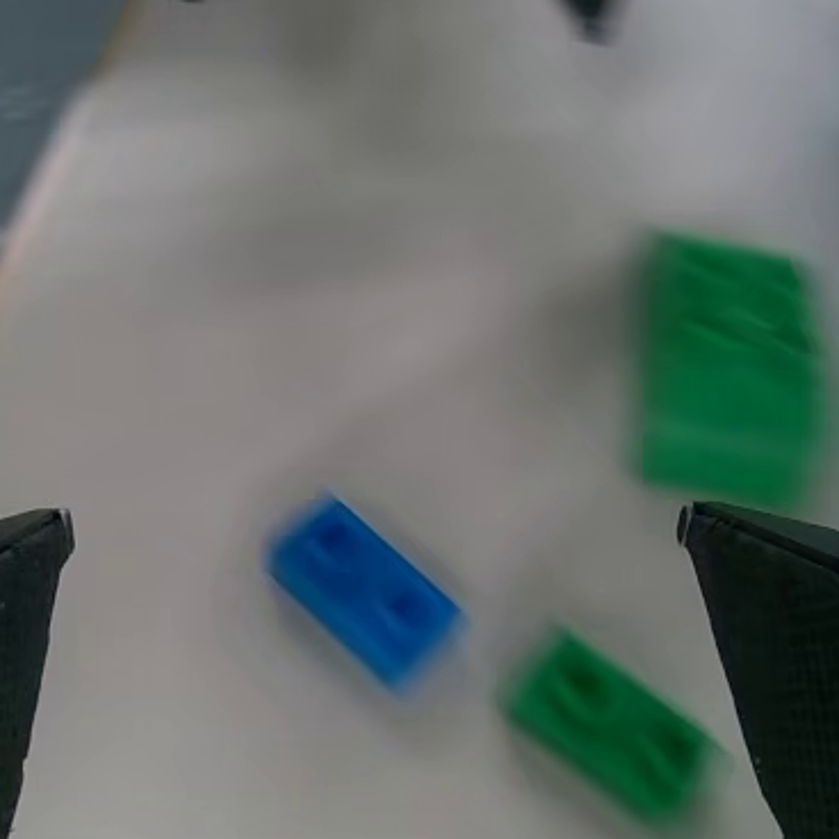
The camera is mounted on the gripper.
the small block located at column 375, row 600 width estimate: 1.7cm
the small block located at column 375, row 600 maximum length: 3.2cm
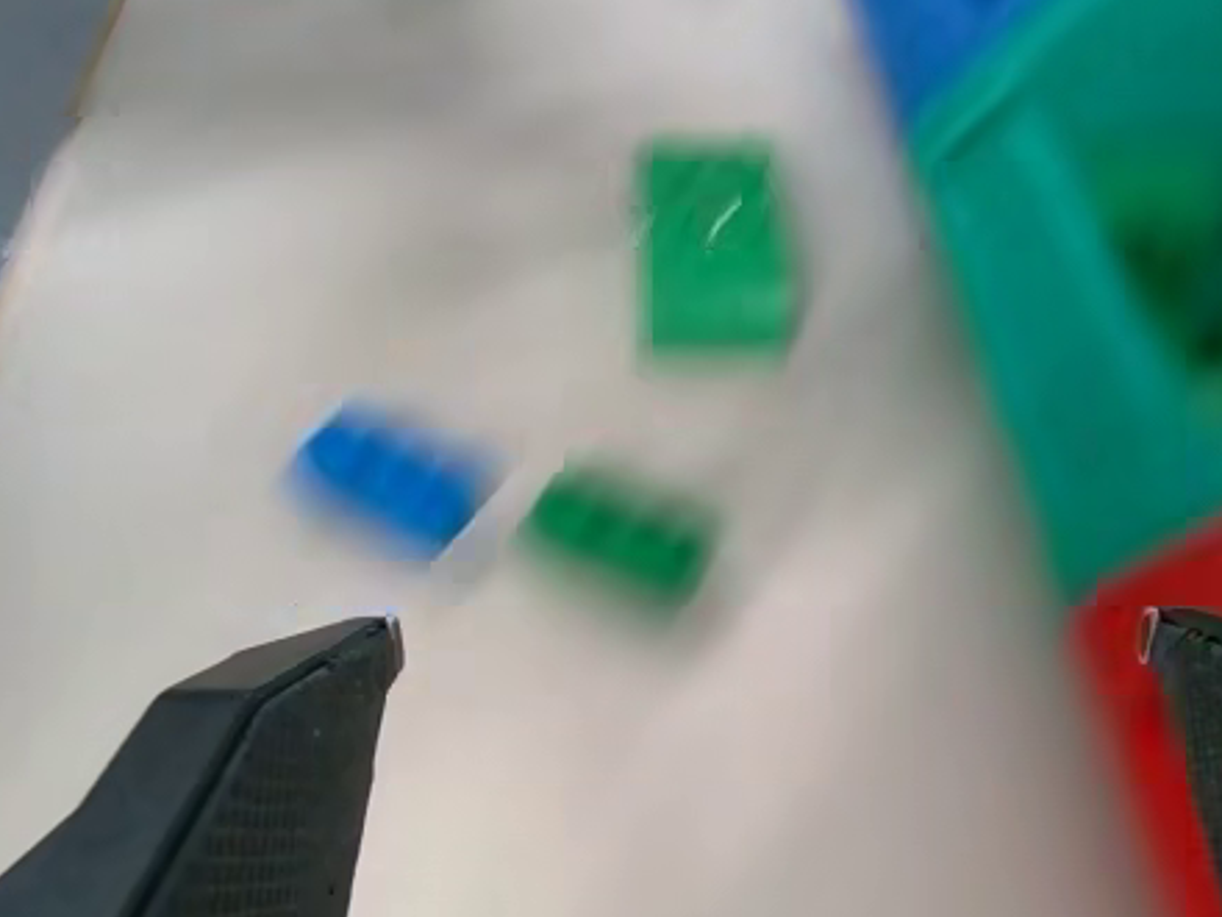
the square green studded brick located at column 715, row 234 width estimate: 3.2cm
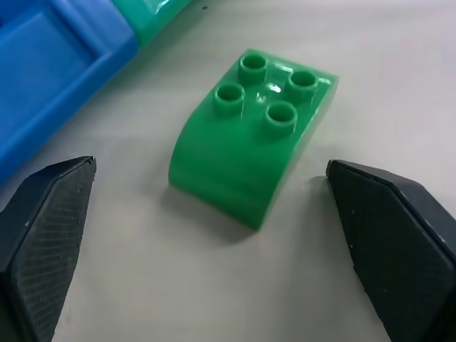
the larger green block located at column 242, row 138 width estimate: 3.1cm
